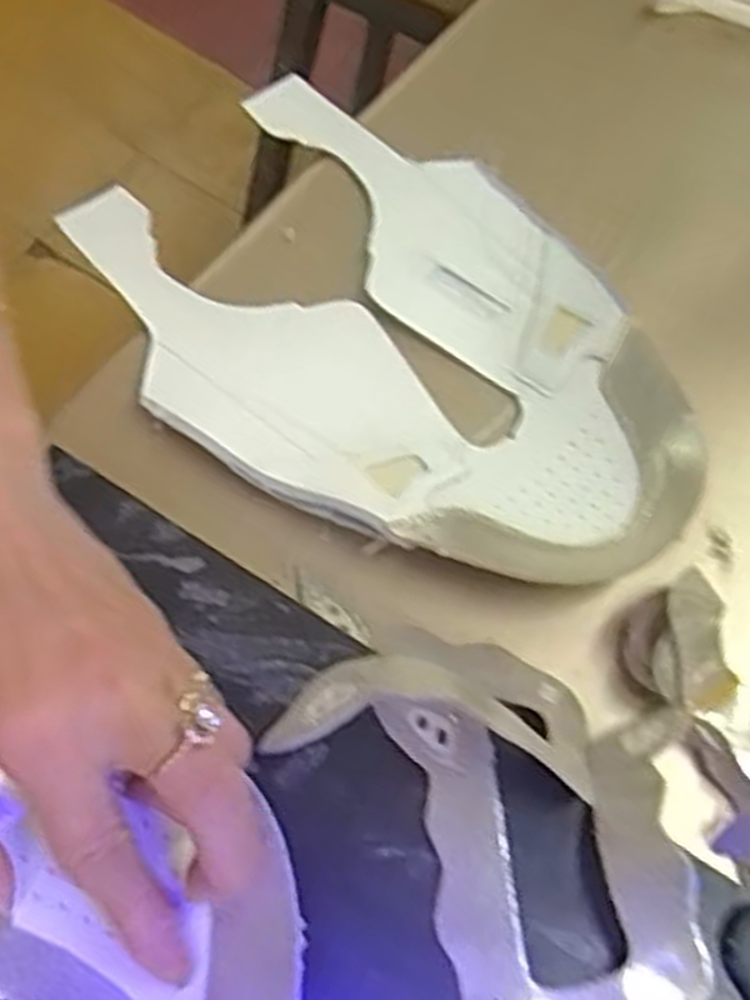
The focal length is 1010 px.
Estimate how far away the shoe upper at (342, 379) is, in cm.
39.0
